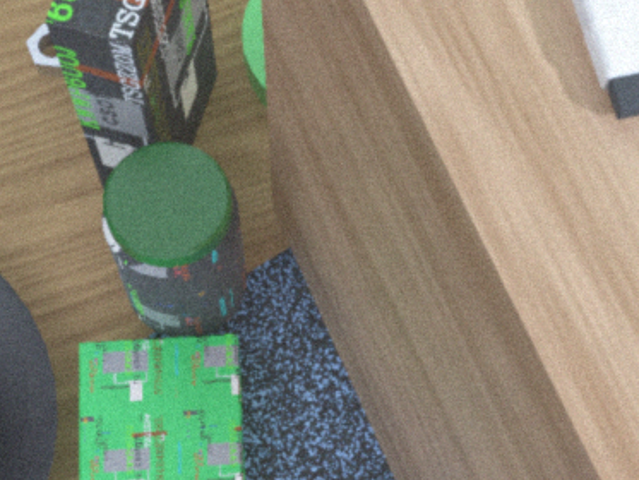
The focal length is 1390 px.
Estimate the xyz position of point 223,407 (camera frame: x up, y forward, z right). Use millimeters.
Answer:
(-86, 718, -49)

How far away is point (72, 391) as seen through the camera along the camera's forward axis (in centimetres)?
74.8

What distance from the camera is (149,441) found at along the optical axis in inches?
27.99

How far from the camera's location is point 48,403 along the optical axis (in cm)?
72.1

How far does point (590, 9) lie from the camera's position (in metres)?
0.405

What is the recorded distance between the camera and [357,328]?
2.173 feet

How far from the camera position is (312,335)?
0.760 meters

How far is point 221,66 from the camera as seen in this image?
32.27 inches

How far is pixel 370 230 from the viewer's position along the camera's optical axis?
1.772 feet

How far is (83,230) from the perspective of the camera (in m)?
0.781
